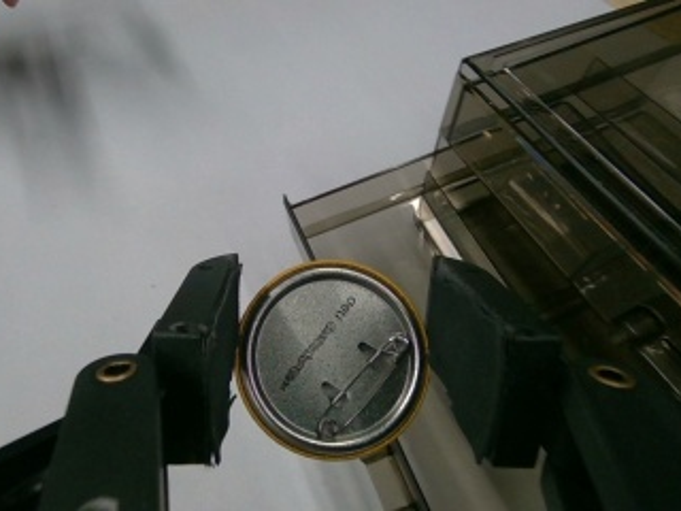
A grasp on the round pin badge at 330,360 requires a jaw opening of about 1.4 in.
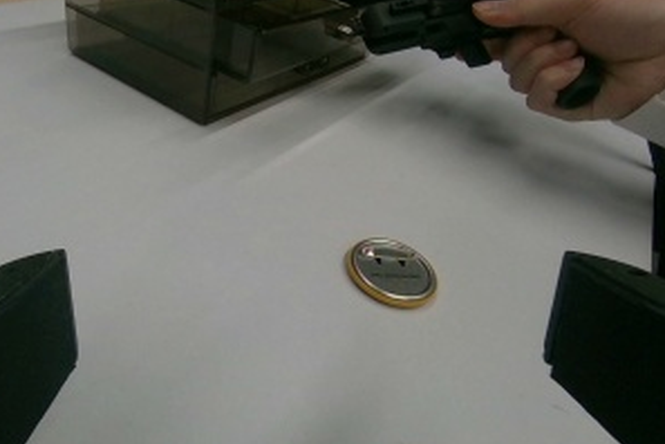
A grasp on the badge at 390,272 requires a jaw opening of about 1.7 in.
